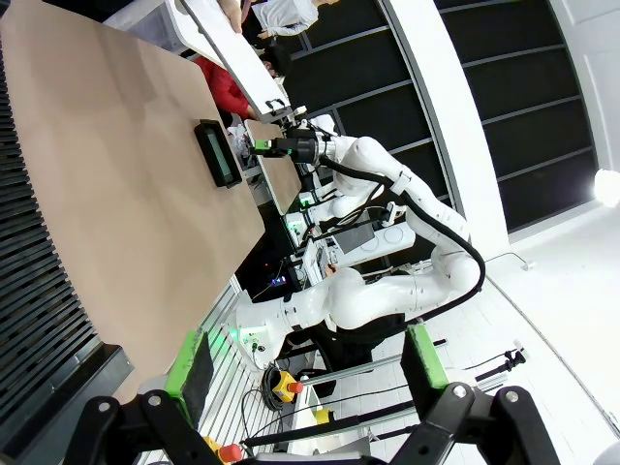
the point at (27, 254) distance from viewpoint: 25.3 cm
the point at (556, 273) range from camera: 354.3 cm
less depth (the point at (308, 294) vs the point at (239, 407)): The point at (239, 407)
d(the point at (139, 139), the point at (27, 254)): 36.1 cm
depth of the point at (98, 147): 43.8 cm
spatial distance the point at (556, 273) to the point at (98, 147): 458.9 cm
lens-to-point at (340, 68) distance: 434.3 cm
